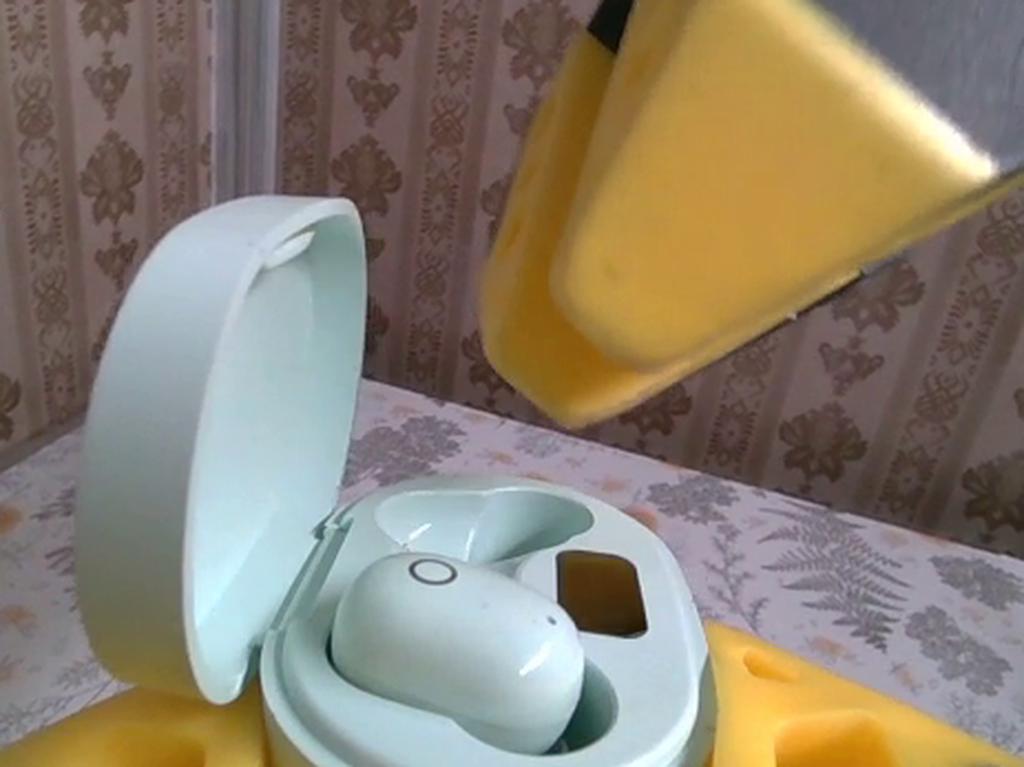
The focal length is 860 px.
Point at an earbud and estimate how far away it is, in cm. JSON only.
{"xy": [439, 635], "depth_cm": 6.6}
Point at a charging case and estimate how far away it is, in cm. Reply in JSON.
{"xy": [222, 553], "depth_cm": 7.8}
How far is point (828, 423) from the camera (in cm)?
69.0
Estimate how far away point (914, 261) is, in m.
0.624
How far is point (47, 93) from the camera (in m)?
0.573
